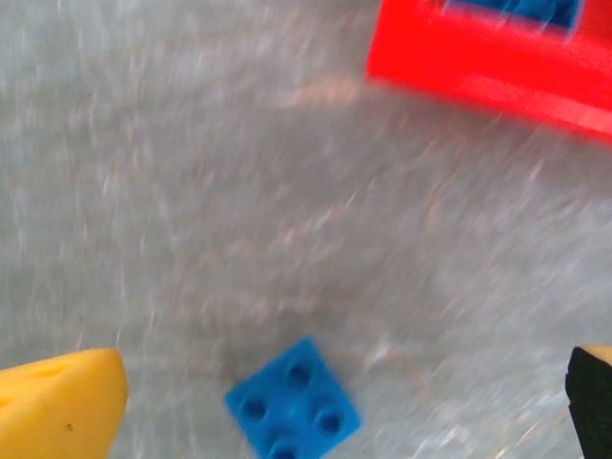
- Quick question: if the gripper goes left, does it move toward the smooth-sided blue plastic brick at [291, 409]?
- Yes.
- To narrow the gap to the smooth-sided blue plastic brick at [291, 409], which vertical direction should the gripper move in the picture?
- Down.
